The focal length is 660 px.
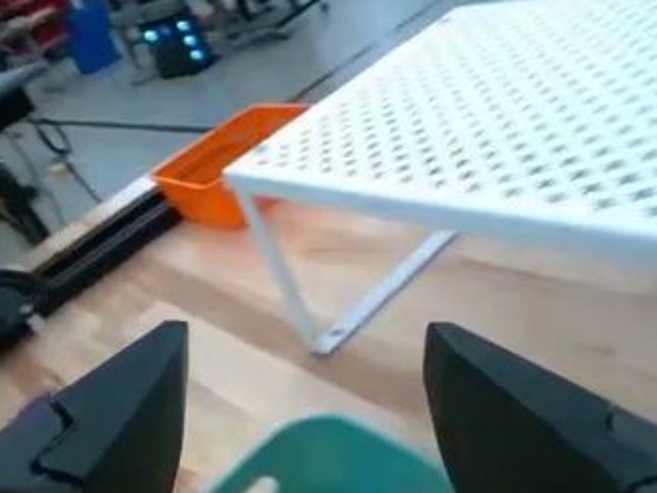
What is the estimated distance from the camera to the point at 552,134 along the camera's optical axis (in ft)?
0.89

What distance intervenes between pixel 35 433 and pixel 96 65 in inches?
213.10

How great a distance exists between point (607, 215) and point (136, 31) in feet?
16.74

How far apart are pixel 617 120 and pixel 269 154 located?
167mm

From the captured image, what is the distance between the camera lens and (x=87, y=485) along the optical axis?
5.9 cm

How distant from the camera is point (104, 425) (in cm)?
6.8

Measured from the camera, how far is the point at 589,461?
67mm

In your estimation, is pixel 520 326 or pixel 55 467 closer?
pixel 55 467

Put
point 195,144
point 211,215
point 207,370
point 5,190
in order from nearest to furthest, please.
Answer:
point 207,370 → point 211,215 → point 195,144 → point 5,190

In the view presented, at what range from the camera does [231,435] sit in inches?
15.10

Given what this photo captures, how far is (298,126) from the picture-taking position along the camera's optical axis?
0.37 meters

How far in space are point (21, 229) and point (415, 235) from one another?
128.4 centimetres

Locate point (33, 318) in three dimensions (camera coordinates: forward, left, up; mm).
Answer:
(559, 263, -64)

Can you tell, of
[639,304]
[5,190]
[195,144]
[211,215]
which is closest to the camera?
[639,304]

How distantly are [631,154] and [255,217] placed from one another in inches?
7.52

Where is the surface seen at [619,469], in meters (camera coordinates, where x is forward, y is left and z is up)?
(0.064, -0.027, -0.021)

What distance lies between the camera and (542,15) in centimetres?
38.7

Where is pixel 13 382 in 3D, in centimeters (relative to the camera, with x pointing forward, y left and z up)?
(50.8, 25.6, -11.1)

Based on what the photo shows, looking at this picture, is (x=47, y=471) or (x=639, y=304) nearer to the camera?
(x=47, y=471)

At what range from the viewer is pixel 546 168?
249 millimetres

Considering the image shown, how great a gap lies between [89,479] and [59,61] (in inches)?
216.52

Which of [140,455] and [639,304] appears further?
[639,304]

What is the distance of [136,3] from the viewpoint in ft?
15.40
